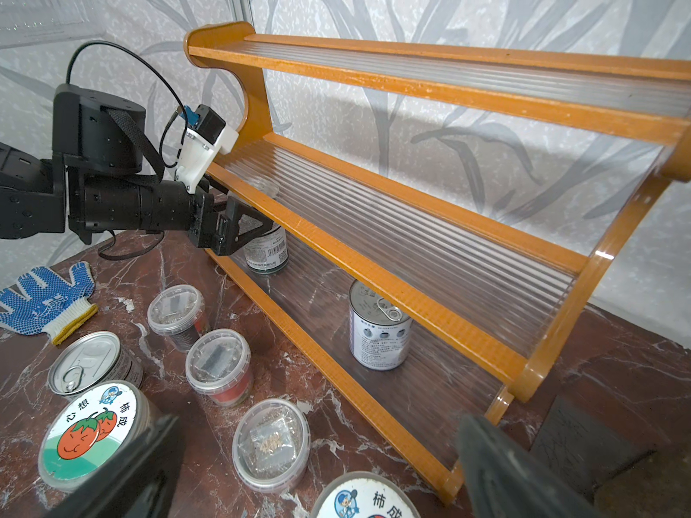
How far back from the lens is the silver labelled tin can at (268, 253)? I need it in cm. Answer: 44.1
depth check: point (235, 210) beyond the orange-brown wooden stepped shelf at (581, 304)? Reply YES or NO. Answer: YES
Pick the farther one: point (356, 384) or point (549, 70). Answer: point (356, 384)
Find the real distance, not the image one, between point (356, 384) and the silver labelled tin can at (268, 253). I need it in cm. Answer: 22.1
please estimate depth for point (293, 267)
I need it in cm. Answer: 49.7
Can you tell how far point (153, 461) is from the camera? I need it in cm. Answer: 7.2
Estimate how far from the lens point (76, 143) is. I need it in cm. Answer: 24.2
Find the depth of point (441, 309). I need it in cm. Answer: 23.6
